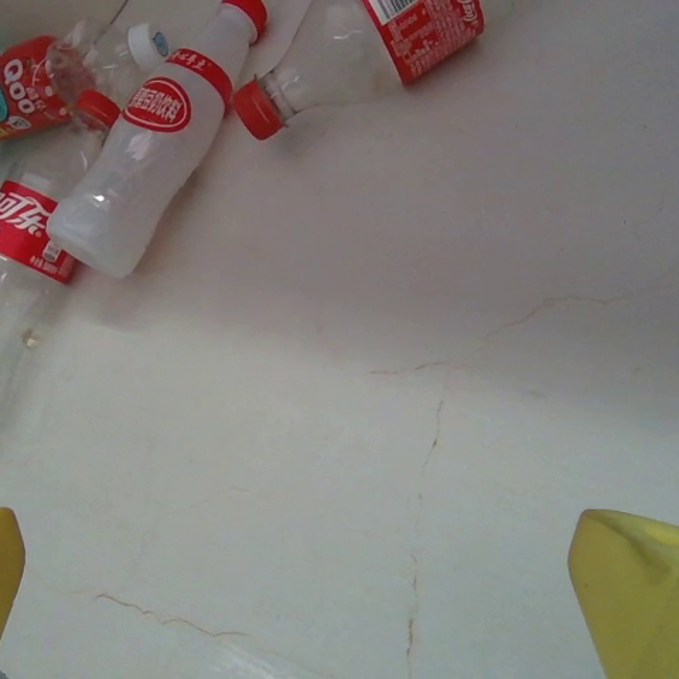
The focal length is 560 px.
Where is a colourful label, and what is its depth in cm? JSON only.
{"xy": [13, 232], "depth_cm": 34.7}
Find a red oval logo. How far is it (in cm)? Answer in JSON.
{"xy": [157, 106], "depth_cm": 32.2}
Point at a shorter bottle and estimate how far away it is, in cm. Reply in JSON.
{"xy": [355, 50], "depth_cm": 28.2}
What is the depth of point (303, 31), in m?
0.285
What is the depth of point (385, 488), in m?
0.239
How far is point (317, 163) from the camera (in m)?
0.315
